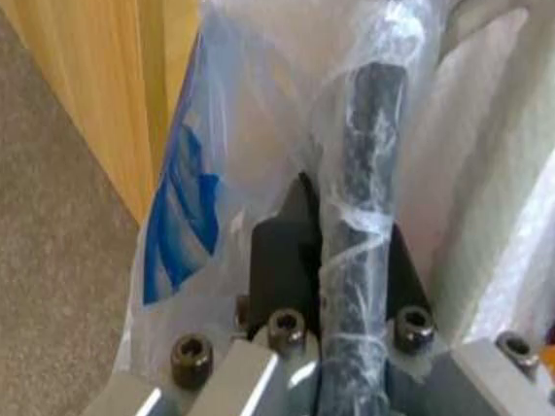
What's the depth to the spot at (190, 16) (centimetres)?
39.3
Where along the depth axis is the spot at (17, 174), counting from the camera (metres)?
0.415
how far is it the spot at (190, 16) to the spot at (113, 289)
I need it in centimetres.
18.0
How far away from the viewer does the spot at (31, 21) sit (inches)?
15.8
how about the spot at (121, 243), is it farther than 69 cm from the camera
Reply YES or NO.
NO.
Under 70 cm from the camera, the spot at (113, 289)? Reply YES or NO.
YES.
